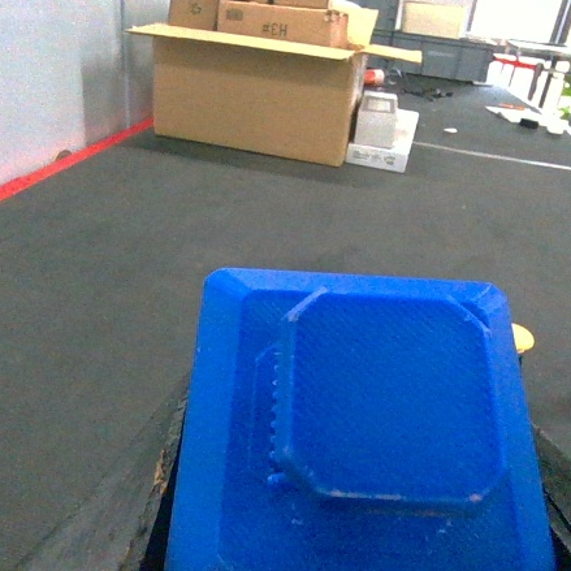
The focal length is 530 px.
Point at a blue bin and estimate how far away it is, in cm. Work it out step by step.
Position in the image: (358, 437)
Opposite edges: (186, 420), (528, 420)
Size in pixels = 528 - 186 = 342 px
Physical size ≈ 4.4 cm
Depth = focal length · physical size / size in pixels = 530 · 4.4 / 342 = 6.8 cm
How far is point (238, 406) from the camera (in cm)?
6.7
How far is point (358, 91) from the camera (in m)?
1.233
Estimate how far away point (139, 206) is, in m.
0.899
